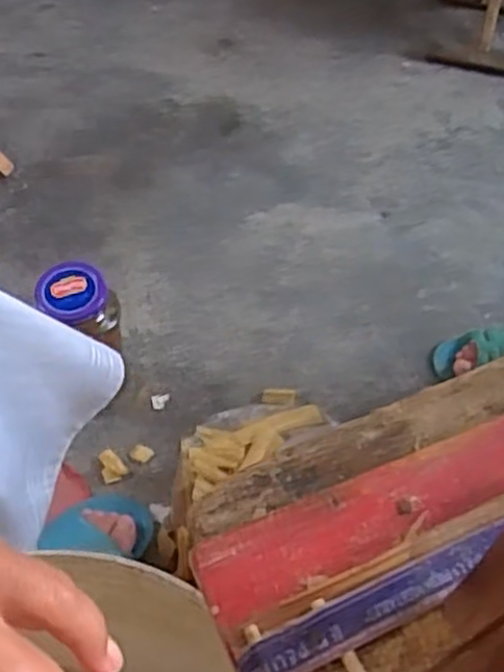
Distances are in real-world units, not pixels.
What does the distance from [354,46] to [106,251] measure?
668 millimetres

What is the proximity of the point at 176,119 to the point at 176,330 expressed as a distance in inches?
16.82

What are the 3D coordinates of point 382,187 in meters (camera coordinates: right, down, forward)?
(0.197, -0.228, 1.128)

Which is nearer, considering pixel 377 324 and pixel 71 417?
pixel 71 417

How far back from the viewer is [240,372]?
3.027 feet

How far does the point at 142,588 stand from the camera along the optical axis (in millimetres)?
413

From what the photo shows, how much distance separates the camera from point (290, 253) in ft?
3.40

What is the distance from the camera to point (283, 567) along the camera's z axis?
338 millimetres

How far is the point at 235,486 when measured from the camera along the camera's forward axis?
36.9 centimetres

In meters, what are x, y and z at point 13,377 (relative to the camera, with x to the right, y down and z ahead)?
(-0.169, 0.028, 0.527)

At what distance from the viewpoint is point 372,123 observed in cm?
120.2

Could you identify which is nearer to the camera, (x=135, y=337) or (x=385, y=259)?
(x=135, y=337)

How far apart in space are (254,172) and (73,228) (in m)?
0.29

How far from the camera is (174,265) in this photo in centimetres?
101.3

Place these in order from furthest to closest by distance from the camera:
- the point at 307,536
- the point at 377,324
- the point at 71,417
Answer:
the point at 377,324, the point at 71,417, the point at 307,536

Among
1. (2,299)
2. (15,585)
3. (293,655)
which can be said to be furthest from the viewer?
(2,299)

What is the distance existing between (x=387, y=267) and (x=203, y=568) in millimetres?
745

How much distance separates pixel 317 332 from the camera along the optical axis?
3.150 feet

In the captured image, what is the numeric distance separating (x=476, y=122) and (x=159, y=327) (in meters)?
0.65

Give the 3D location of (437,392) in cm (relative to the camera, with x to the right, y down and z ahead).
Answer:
(9.7, 2.8, 40.7)

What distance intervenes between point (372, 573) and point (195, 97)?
1.05 metres

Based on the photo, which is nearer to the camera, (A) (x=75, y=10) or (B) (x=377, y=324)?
(B) (x=377, y=324)

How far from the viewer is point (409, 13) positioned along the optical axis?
1.43 meters
